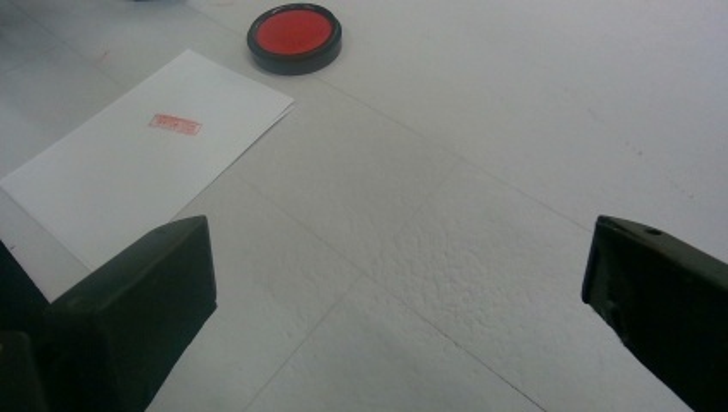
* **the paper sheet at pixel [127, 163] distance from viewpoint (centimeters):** 22.4
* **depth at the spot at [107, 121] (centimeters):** 24.3
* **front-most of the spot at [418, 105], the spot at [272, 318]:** spot at [272, 318]
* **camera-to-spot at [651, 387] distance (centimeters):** 15.7
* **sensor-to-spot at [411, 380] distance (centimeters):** 16.0
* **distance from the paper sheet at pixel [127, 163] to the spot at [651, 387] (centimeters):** 29.1
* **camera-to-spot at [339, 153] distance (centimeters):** 22.6
